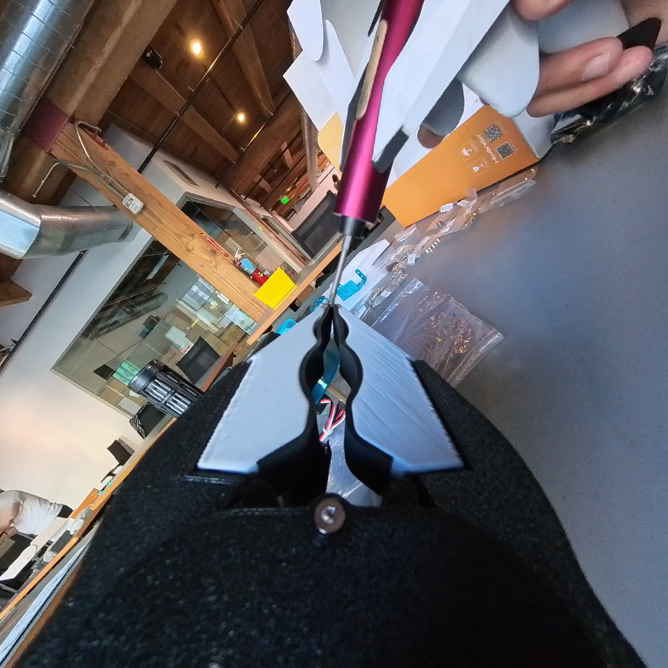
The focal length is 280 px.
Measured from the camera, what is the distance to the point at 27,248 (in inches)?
89.43

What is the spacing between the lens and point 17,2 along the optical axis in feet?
5.308

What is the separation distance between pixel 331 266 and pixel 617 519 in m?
1.479

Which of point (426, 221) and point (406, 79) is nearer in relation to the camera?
point (406, 79)

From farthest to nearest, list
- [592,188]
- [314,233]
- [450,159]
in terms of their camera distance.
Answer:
[314,233], [450,159], [592,188]

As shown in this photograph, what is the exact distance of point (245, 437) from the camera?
7.0cm

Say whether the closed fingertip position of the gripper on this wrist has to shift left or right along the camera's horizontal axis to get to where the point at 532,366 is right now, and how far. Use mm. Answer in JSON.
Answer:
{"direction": "right", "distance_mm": 107}

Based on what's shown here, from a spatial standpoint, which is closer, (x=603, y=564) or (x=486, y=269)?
(x=603, y=564)

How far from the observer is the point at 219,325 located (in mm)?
4466

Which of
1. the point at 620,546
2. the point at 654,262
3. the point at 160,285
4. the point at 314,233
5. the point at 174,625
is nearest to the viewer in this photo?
the point at 174,625

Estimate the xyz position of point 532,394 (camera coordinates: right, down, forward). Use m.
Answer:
(0.100, 0.030, 0.141)

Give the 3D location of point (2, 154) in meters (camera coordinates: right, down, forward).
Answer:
(-2.327, -1.259, 1.968)

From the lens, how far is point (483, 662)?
37mm

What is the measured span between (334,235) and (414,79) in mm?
1951

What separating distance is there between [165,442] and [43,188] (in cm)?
367.1

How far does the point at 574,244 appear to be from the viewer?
0.623 ft

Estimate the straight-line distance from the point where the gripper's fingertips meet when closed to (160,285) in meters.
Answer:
4.987

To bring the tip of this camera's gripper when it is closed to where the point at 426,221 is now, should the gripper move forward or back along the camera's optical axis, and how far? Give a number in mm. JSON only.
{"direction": "forward", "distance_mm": 345}

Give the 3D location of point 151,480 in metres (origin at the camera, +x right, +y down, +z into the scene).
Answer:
(-0.040, 0.032, 0.061)

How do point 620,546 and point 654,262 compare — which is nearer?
point 620,546

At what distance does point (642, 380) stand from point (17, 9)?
3.121 metres

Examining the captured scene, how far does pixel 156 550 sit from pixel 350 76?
515 millimetres

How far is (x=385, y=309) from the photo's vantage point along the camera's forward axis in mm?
345

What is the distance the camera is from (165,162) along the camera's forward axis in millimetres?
3951

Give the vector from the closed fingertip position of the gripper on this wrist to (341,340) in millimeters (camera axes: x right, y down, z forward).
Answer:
(3, 17, -28)

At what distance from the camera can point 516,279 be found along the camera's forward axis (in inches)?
8.28

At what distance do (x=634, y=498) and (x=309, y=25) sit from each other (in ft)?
1.771
